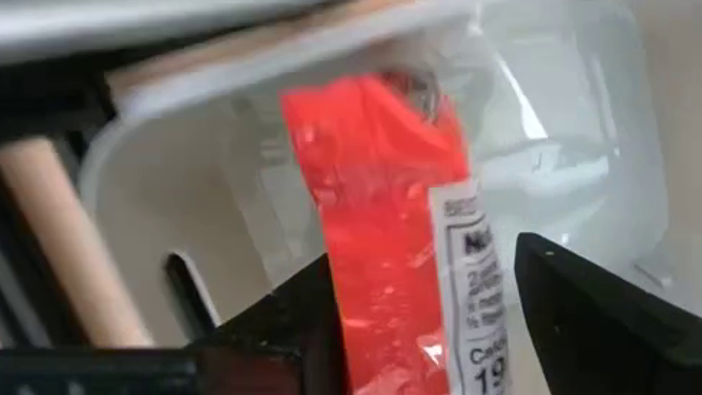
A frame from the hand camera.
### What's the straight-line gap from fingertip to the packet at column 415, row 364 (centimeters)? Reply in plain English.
From the fingertips, the distance to the packet at column 415, row 364 comes to 3.4 centimeters.

